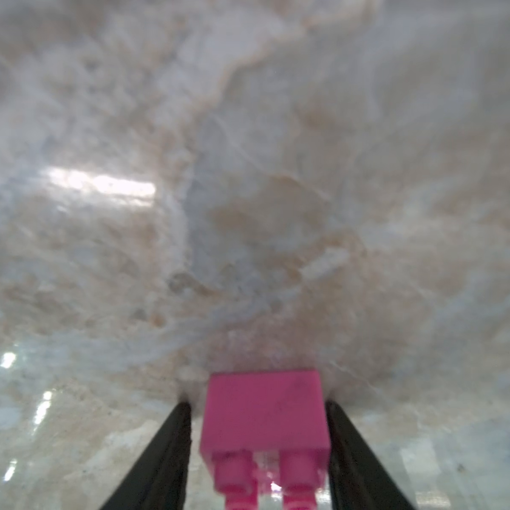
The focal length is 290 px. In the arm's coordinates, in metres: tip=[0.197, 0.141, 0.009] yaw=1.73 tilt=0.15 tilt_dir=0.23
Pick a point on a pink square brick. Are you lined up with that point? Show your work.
Pink square brick: pixel (264, 411)
Spot straight below the gripper: (264, 418)
Offset right in the image ≈ 0.000 m
Offset up in the image ≈ 0.020 m
Image right, in the arm's axes = (cos(yaw), sin(yaw)) = (cos(1.73), sin(1.73)) = (-0.159, 0.987)
Image up, in the arm's axes = (-sin(yaw), cos(yaw)) = (-0.987, -0.159)
Move = offset right × image right + offset up × image up = 0.000 × (-0.159, 0.987) + 0.020 × (-0.987, -0.159) = (-0.020, -0.003) m
Target = tip + move = (0.197, 0.141) + (-0.020, -0.003) = (0.177, 0.138) m
Length of the move = √((-0.020)² + (-0.003)²) = 0.02022 m
Lined up (within 0.02 m)? 0.02022 ≥ 0.02, so no
